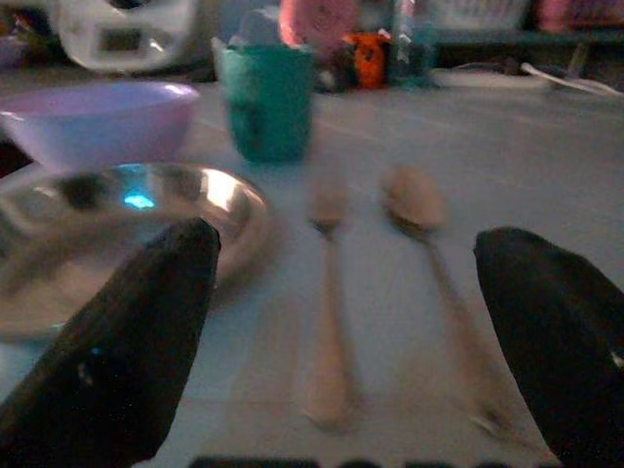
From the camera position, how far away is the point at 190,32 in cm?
77.6

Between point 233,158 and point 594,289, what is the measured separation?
1.120 feet

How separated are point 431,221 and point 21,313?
22.3 centimetres

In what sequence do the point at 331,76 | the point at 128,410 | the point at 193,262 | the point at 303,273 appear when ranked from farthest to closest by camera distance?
1. the point at 331,76
2. the point at 303,273
3. the point at 193,262
4. the point at 128,410

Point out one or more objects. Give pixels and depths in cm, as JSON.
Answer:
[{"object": "fork", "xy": [327, 312], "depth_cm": 18.0}]

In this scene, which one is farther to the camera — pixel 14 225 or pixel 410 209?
pixel 410 209

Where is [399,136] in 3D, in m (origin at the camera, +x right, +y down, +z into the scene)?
(0.094, -0.102, 0.435)

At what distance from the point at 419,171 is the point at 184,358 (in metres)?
0.293

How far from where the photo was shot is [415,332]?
6.64 inches

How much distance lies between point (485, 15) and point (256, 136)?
0.596 m

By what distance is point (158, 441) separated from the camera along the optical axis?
69mm

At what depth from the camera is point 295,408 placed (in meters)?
0.136

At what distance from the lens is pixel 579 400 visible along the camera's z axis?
2.51 inches

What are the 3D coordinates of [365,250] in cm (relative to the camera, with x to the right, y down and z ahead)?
(2.9, 1.2, 22.7)

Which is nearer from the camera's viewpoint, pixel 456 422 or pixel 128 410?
pixel 128 410

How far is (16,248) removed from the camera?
203 mm

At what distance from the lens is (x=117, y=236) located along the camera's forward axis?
23.0 cm

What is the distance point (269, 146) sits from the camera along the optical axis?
337mm
